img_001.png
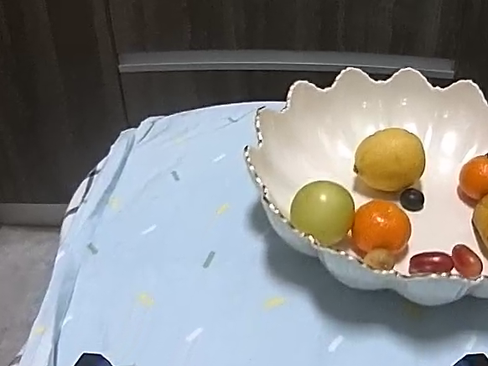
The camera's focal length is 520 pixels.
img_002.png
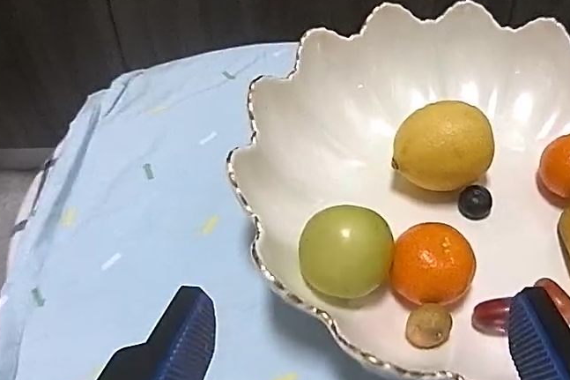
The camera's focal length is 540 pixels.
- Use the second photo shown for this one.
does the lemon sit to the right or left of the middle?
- Right
